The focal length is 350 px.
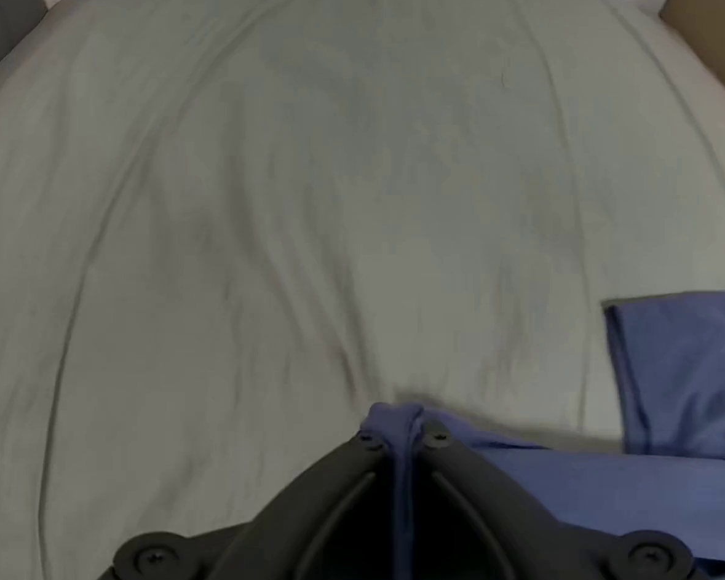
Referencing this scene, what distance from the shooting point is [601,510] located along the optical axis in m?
0.105

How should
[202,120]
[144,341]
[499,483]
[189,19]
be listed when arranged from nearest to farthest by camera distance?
[499,483], [144,341], [202,120], [189,19]

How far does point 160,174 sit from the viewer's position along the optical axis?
17.1 centimetres

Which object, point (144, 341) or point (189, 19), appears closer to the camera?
point (144, 341)

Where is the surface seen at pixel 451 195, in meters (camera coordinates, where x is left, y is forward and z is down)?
(-0.045, 0.170, -0.048)

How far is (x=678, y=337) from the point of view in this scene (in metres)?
0.142

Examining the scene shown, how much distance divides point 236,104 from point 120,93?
0.386 feet

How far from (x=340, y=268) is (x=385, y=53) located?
0.603ft

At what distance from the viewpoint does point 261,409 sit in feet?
0.421

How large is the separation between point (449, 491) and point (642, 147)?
11.58 inches

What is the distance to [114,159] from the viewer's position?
0.176 m

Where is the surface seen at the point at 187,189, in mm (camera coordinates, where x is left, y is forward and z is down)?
(94, 167, -51)

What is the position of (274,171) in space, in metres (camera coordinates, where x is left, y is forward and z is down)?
(0.047, 0.172, -0.061)

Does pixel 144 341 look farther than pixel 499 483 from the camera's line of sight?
Yes

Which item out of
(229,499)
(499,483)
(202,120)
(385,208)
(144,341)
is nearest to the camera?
(499,483)

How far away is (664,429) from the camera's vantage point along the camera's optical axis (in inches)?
4.86

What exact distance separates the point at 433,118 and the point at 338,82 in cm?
6.9

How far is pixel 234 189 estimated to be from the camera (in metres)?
0.167

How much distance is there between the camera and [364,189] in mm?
169

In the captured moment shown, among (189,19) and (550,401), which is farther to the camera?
(189,19)

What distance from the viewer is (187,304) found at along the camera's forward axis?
0.143 m

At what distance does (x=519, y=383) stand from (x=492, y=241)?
0.069 metres
